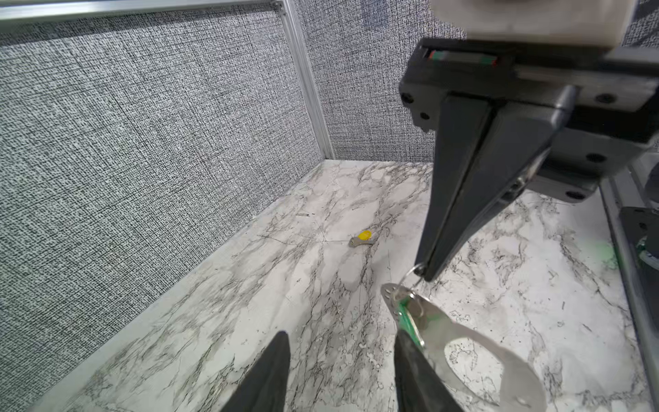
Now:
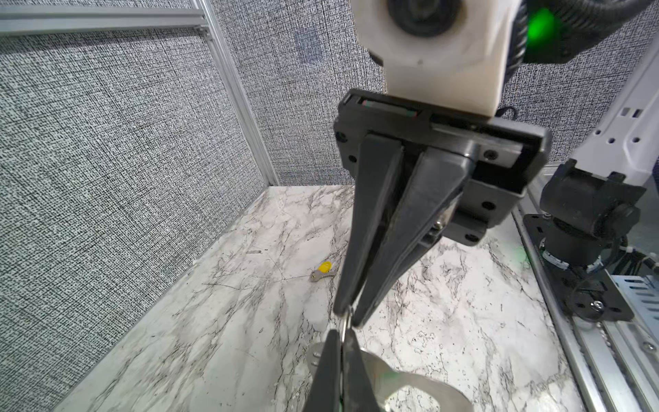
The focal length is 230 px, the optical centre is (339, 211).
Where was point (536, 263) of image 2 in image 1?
[627, 265]
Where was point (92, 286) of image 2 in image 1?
[178, 221]
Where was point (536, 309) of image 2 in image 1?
[614, 316]
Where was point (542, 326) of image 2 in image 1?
[618, 336]
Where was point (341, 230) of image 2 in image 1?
[387, 204]
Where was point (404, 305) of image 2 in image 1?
[440, 282]
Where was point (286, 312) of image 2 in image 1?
[322, 269]
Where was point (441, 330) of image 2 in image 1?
[479, 314]
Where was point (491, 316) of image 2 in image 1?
[546, 312]
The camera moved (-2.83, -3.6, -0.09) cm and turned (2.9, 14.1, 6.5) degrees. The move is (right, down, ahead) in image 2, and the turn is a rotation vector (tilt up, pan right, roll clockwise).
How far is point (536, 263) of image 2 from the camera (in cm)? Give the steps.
Same point in image 1: (627, 265)
Lens distortion: small
Without the rotation = (627, 265) rotated by (-2.9, -14.1, -6.5) degrees = (519, 241)
Shift in y = 241 - 263 = -22 px
Pixels from centre = 241 - 211 = 30 px
Depth = (focal length * move down - pixels from centre * move ahead) / shift = (230 * (-3.6) - 30 * (-0.09)) / (-22) = (-828 - (-2.7)) / (-22) = -825.3 / (-22) = 37.5 cm
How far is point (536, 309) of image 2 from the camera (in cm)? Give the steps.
Same point in image 1: (614, 316)
Lens distortion: small, but non-square pixels can throw off triangulation
Depth by eye ≈ 32.6 cm
